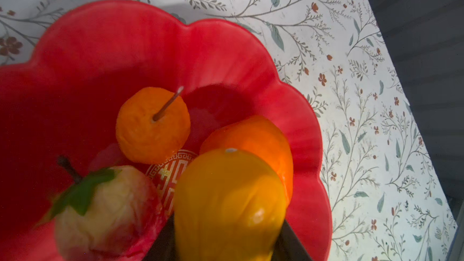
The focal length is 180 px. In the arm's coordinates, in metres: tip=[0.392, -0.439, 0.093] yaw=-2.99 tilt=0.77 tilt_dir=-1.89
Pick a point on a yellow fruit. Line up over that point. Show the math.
Yellow fruit: pixel (228, 198)
Going straight down, the gripper lands at: (223, 212)
Error right in the picture ≈ -0.013 m (as if seen from straight overhead; perspective puts the point's pixel right of the landing spot)
Error up in the picture ≈ 0.015 m
Picture right, in the arm's axes = (cos(yaw), sin(yaw)) = (cos(-2.99), sin(-2.99)) = (-0.989, -0.151)
Picture up, in the arm's axes = (-sin(yaw), cos(yaw)) = (0.151, -0.989)
Move = error right * picture right + error up * picture up = -0.013 * (-0.989, -0.151) + 0.015 * (0.151, -0.989) = (0.015, -0.013) m
Target = tip + move = (0.392, -0.439) + (0.015, -0.013) = (0.407, -0.452) m
Length of the move = sqrt(0.015^2 + (-0.013)^2) = 0.01985 m
Lined up before the move (within 0.02 m)? 0.01985 < 0.02, so yes
